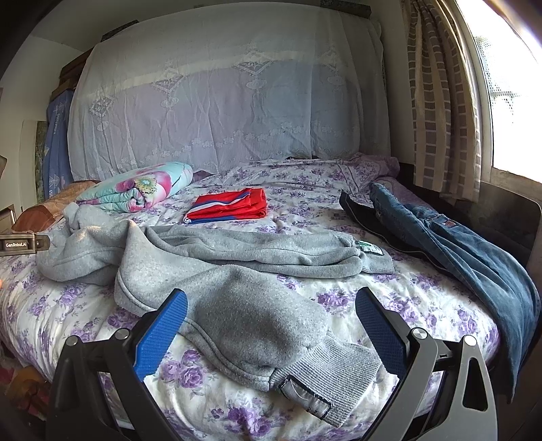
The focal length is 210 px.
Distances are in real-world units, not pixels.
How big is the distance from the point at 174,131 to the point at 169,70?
0.373 m

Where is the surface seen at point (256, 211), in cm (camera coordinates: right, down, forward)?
(-4.1, -5.2, 55.8)

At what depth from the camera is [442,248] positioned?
257 mm

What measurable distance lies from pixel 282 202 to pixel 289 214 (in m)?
0.127

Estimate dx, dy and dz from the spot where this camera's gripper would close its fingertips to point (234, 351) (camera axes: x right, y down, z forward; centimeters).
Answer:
(-3.2, 6.3, 2.1)

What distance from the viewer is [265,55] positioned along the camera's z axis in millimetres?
776

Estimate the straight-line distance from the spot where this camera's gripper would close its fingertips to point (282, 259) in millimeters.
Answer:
174

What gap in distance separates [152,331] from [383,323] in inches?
3.90

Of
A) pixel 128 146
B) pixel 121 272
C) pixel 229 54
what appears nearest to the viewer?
pixel 121 272

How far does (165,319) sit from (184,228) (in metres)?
0.313

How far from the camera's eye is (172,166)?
84.1 centimetres

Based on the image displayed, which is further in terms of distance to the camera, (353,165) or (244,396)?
(353,165)

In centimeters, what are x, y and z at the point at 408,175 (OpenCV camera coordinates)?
(62.2, -25.2, 77.7)

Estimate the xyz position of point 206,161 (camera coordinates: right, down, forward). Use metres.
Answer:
(-0.327, -0.347, 0.977)

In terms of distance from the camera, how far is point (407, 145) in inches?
32.94

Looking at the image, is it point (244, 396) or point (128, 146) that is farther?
point (128, 146)

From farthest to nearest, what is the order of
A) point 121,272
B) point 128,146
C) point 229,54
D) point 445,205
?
point 128,146 > point 229,54 > point 445,205 > point 121,272

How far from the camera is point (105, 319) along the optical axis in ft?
0.587

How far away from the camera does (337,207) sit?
0.653 meters

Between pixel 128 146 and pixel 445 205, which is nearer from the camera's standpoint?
pixel 445 205

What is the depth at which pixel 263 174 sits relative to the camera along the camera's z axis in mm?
877

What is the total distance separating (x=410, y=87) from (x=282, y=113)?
1.937 feet

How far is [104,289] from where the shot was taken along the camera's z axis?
0.230 meters

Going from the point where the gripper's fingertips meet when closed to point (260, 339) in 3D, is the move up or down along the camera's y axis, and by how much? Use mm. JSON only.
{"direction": "down", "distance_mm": 51}

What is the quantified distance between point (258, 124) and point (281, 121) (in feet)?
0.355

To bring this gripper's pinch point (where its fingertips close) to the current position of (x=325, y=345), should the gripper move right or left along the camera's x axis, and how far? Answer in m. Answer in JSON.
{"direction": "right", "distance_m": 0.046}

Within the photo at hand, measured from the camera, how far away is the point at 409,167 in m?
0.792
